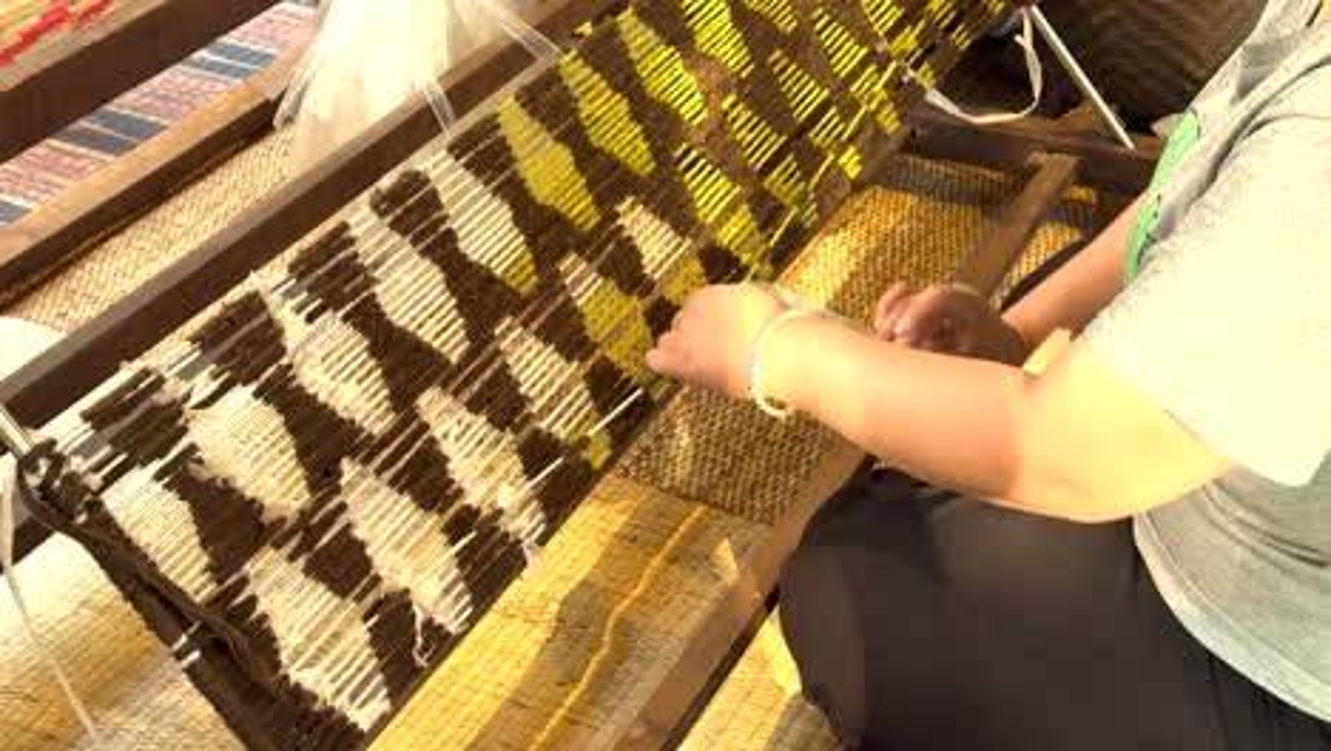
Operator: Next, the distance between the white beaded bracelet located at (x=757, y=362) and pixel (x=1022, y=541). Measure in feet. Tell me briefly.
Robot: Somewhere around 0.8 ft.
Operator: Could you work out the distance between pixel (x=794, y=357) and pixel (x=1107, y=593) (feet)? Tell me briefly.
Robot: They're about 0.9 ft apart.
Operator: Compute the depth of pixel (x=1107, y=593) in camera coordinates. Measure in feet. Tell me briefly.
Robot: That's 5.1 ft.
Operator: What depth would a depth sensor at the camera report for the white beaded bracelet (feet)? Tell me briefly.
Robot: Depth: 5.0 ft.
